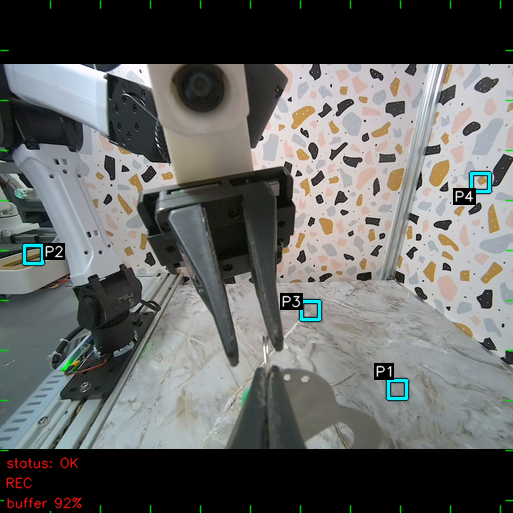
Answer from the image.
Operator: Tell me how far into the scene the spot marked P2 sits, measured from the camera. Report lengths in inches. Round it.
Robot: 26
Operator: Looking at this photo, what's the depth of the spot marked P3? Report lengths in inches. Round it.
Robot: 22
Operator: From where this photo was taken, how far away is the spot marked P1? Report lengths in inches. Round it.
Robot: 14
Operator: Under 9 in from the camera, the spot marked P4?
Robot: no
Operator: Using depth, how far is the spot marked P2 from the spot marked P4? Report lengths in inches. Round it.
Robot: 47
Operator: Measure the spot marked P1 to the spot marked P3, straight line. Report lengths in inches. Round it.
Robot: 9
